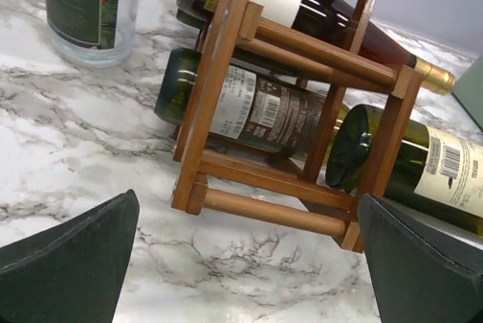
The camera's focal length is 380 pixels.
(1) From the wrist camera, does the olive wine bottle @ (474,188) show up left or right of the gripper?
Solution: right
(2) How long is a straight line from the fingertips to the white label @ (234,104)?
Solution: 20.3 centimeters
(3) How far is it from the fingertips to the wooden wine rack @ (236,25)?
Solution: 10.4 centimeters
(4) how far ahead along the gripper direction is the olive wine bottle @ (474,188)
Solution: 7.2 centimeters
